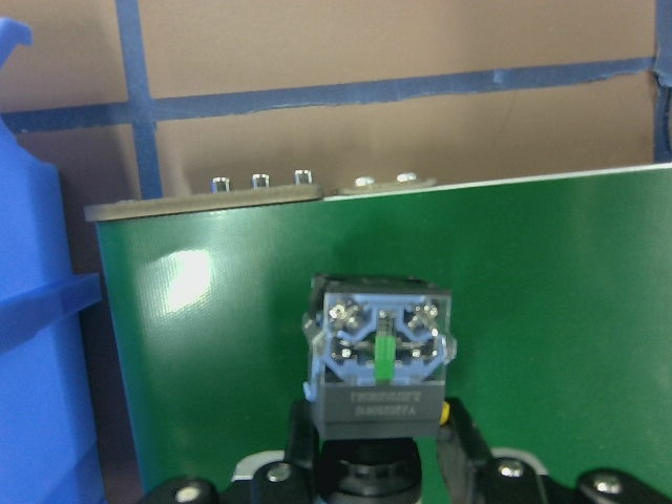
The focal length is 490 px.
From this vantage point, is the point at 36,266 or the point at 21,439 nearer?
the point at 21,439

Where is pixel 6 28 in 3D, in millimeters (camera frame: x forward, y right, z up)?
(179, -124, 81)

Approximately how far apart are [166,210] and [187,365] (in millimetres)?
58

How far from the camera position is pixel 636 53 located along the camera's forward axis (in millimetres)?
233

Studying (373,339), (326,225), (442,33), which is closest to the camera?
(373,339)

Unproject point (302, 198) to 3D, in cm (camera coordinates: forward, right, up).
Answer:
(17.1, -1.5, 1.8)

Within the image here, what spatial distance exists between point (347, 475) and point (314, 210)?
0.281 feet

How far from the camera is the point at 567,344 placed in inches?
7.32

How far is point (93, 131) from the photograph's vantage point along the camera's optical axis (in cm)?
23.3

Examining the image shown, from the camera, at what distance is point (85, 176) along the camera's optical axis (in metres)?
0.237

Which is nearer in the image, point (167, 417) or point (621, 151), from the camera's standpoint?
point (167, 417)

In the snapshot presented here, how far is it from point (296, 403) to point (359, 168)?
129mm

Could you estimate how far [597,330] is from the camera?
18.5cm

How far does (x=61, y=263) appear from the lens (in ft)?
0.750

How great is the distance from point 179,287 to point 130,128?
10.1cm

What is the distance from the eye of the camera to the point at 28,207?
0.204 m

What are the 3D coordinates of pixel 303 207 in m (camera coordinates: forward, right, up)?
(0.172, -0.014, 0.015)

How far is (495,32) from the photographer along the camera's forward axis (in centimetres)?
22.9

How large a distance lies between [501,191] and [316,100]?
10.5 cm

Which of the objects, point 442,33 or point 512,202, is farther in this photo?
point 442,33

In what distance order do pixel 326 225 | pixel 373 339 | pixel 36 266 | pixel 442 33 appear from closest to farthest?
pixel 373 339
pixel 326 225
pixel 36 266
pixel 442 33

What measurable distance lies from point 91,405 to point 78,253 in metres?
0.077

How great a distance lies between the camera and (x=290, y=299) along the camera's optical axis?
0.179 meters
